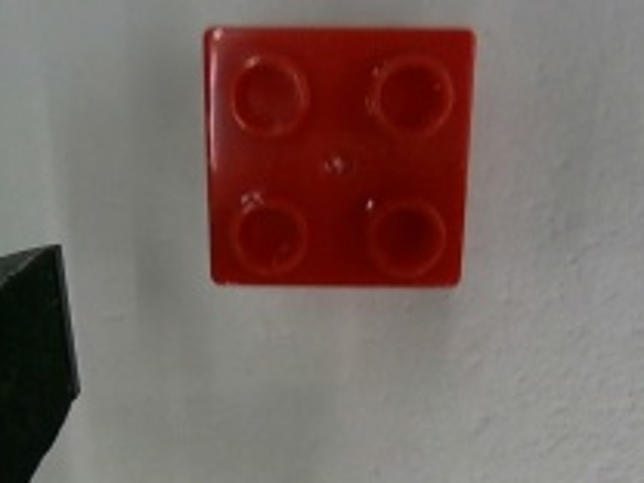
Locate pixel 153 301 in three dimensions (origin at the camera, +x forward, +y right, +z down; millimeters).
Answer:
(127, -32, 11)

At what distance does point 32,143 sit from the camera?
12.1cm

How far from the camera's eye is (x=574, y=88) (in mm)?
121

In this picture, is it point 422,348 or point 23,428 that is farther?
point 422,348

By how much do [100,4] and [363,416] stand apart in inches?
3.57

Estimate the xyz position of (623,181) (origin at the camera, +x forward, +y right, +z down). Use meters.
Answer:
(0.125, 0.055, -0.011)

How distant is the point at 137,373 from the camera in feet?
0.42

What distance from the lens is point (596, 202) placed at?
0.412ft

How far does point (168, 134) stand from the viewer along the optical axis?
12.1cm

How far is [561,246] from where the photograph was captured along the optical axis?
0.417 feet

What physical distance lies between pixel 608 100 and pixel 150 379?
0.10m

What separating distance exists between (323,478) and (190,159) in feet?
0.23

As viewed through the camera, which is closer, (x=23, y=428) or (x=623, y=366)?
(x=23, y=428)

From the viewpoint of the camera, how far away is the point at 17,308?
0.08 meters

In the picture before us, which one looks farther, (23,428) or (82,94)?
(82,94)

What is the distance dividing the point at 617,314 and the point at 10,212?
0.382 feet

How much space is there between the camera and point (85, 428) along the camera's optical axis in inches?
5.14

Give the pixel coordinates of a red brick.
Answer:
(339, 156)
